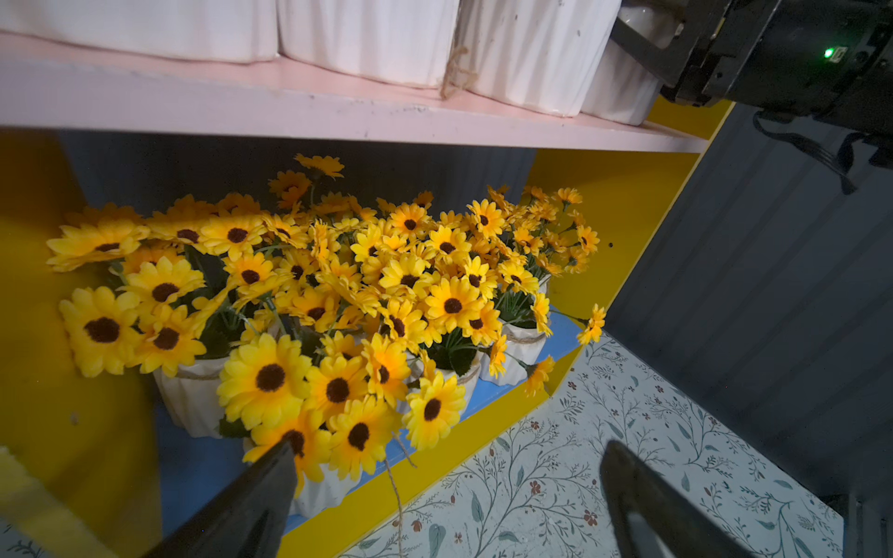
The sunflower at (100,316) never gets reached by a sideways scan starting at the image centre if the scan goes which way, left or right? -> Right
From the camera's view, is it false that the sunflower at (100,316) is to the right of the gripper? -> Yes
